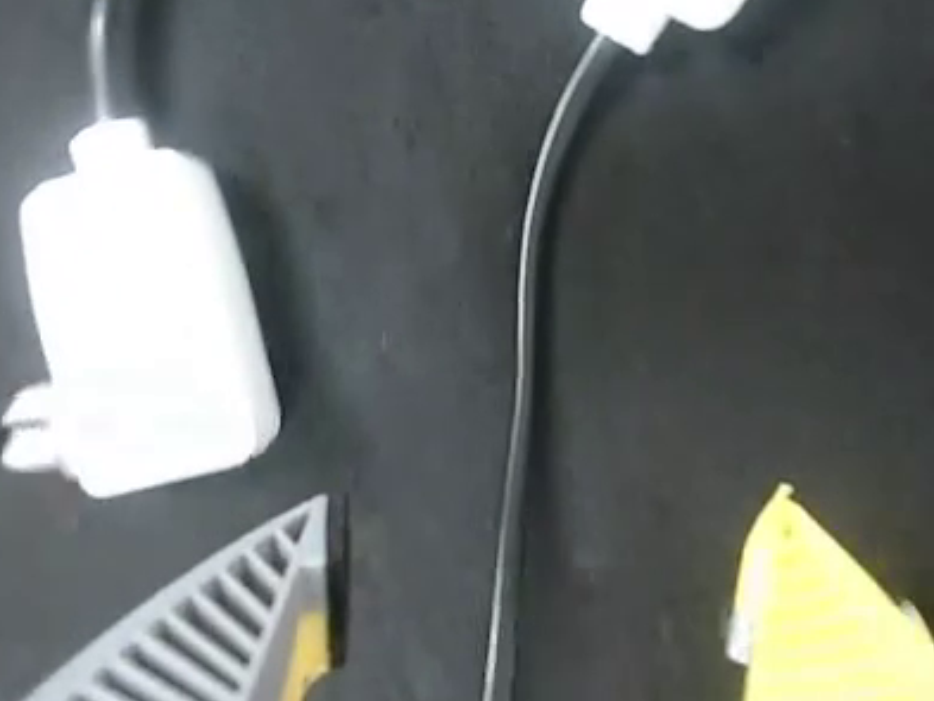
true width of the plug near (160, 395) ... 34 millimetres.
the plug near (160, 395) actual length ... 52 millimetres.
